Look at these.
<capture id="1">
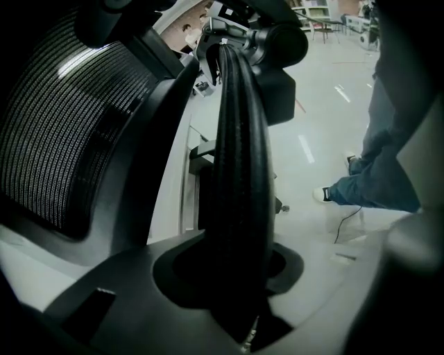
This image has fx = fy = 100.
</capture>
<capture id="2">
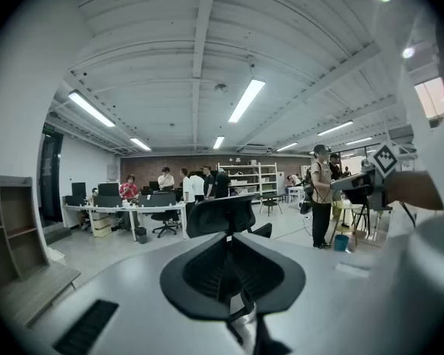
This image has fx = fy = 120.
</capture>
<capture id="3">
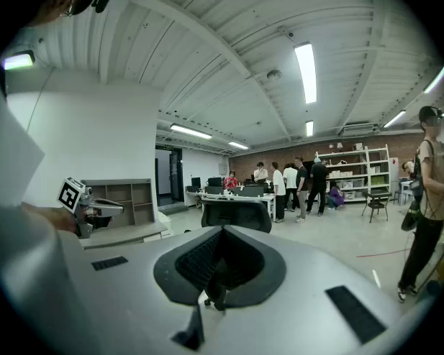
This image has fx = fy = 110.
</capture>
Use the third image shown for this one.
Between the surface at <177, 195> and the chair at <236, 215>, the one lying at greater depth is the surface at <177, 195>.
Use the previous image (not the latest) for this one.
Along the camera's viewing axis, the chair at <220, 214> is 464 mm out.
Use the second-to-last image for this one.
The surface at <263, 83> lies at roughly 1265 mm from the camera.
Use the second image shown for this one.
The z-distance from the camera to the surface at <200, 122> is 3183 mm.
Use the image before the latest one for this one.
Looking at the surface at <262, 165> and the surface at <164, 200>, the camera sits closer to the surface at <164, 200>.
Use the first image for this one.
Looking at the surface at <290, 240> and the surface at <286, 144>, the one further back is the surface at <286, 144>.
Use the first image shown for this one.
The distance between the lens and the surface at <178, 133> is 728 mm.
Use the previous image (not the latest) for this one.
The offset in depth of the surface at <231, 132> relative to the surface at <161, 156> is -865 mm.
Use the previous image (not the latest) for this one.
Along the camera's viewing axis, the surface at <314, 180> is 1311 mm out.
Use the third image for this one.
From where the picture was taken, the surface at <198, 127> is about 3173 mm away.
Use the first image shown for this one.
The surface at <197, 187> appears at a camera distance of 1070 mm.
